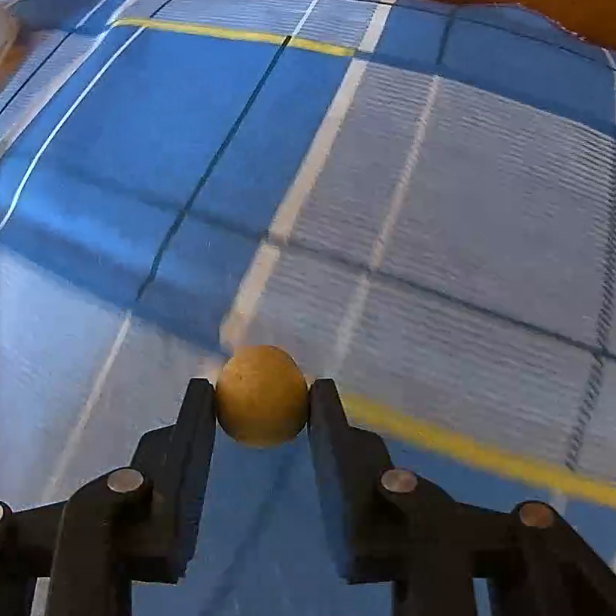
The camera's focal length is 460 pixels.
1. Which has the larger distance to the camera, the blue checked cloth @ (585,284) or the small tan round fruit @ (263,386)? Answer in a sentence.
The blue checked cloth sits farther back.
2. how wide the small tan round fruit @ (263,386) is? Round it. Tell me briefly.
Approximately 2 cm.
